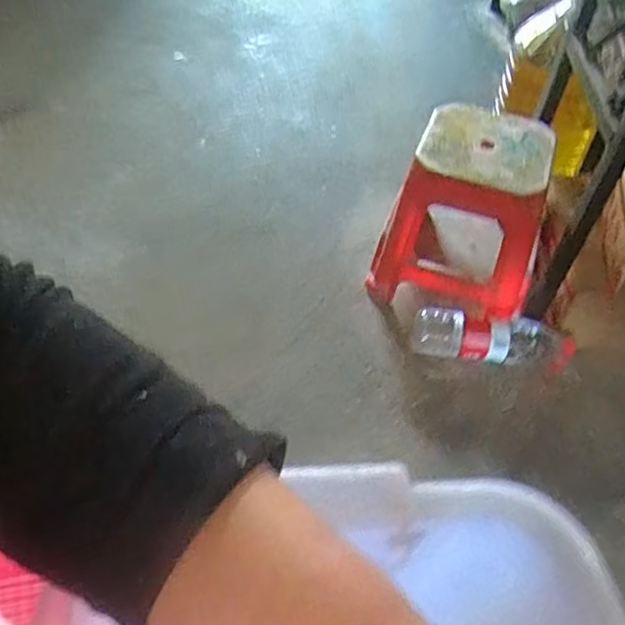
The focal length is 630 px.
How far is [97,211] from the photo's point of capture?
1704 mm

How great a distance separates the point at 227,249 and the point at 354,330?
378 millimetres

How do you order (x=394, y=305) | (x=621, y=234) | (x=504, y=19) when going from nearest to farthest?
(x=621, y=234), (x=394, y=305), (x=504, y=19)

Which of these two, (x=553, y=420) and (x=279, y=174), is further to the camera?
(x=279, y=174)

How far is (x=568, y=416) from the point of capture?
1230mm

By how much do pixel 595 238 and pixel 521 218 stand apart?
139 millimetres

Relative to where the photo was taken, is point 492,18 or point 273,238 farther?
point 492,18

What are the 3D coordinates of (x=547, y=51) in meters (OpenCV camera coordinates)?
(0.527, -0.584, 1.410)

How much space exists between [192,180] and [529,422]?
3.333 ft

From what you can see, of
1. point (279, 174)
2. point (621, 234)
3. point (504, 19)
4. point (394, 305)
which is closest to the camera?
point (621, 234)

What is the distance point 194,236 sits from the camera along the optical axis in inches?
57.77

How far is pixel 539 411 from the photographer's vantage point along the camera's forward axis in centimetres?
122.8

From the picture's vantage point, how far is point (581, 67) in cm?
118.6

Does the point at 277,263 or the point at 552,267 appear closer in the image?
the point at 552,267

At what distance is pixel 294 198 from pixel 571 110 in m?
0.672

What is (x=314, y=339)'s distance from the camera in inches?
52.16

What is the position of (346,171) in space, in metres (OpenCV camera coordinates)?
(0.089, -0.375, 1.670)

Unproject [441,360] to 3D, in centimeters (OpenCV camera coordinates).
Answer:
(25.7, 9.6, 125.1)

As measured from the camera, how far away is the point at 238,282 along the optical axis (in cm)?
142.1

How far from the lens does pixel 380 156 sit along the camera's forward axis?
1.686 meters

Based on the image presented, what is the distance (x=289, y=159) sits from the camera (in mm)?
1720

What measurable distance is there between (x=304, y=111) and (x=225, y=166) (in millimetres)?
337

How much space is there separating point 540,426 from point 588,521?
19.7 cm
